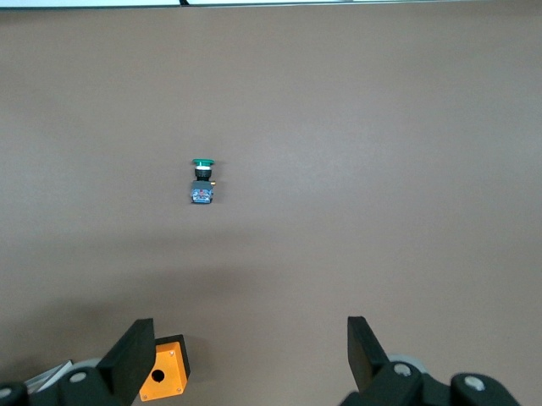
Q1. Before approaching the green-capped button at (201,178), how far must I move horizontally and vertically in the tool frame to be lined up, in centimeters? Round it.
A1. Left by 11 cm, up by 6 cm.

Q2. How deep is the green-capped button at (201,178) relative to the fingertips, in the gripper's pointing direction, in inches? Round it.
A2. 17 in.

